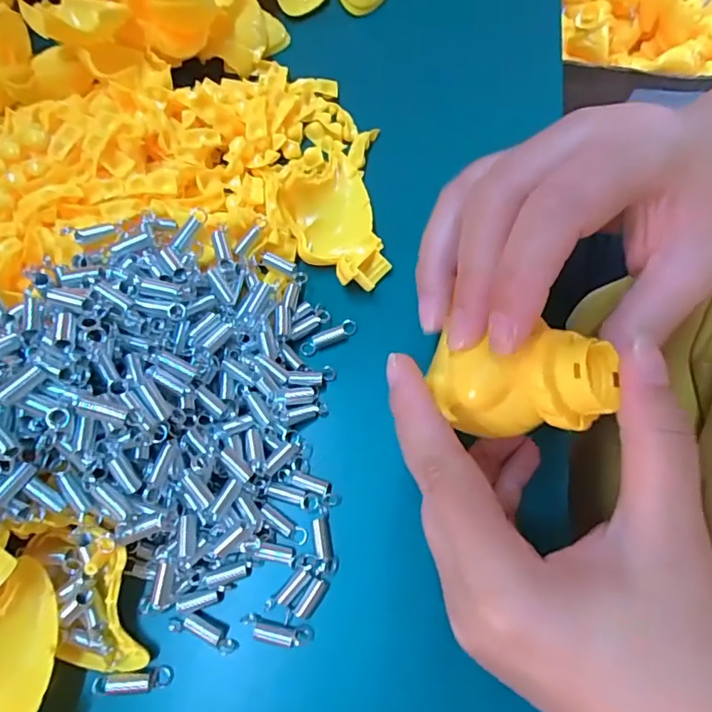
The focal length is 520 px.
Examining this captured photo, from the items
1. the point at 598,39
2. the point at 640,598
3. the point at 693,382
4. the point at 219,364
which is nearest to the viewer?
the point at 640,598

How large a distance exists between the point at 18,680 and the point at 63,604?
0.031 meters

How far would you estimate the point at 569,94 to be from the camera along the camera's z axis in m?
0.713

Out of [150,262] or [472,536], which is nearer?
[472,536]

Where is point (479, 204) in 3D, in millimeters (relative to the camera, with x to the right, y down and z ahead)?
(38, -47, 161)

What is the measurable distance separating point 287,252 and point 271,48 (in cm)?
14.1

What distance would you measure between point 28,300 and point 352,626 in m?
0.315

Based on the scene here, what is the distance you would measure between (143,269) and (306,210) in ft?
0.275

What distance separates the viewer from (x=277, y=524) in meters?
0.216

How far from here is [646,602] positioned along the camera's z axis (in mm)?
147

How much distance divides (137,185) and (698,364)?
27.9 cm

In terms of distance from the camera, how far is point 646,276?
0.584ft

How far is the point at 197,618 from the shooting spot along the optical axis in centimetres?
20.5

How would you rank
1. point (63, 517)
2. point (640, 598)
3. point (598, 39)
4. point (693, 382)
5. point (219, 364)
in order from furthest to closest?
point (598, 39), point (693, 382), point (219, 364), point (63, 517), point (640, 598)

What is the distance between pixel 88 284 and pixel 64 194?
2.16 inches

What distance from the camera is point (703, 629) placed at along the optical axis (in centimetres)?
14.6

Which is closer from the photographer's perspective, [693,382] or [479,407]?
[479,407]

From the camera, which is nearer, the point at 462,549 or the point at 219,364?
the point at 462,549

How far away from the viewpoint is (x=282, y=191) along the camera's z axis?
0.791 ft

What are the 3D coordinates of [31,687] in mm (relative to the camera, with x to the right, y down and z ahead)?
(-120, 122, 190)

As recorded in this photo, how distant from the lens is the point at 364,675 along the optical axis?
36.3cm

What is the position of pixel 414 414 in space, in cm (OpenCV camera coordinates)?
(2.0, 2.0, 17.7)

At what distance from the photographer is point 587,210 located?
5.75 inches
